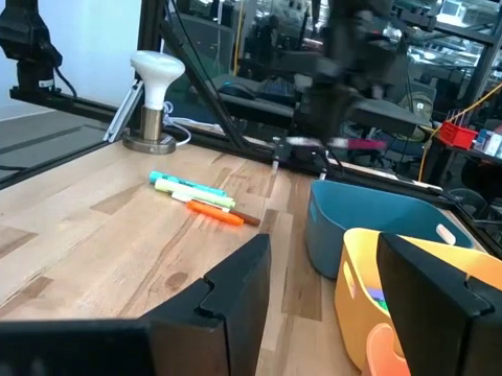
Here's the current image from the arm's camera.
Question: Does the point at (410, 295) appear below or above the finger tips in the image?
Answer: below

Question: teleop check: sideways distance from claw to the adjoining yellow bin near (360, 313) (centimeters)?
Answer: right 4.7cm

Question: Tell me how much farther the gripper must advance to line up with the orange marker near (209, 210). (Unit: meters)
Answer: roughly 0.340m

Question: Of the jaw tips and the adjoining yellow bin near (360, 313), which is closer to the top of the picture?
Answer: the jaw tips

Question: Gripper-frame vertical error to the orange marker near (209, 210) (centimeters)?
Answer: down 14.0cm

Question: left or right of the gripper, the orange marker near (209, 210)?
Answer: left

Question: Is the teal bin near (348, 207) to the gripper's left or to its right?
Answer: right

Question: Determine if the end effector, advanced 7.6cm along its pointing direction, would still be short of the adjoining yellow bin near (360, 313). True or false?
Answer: true

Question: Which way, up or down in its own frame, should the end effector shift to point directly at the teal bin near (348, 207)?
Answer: down

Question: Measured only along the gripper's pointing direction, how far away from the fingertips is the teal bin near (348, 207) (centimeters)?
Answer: roughly 37.3cm

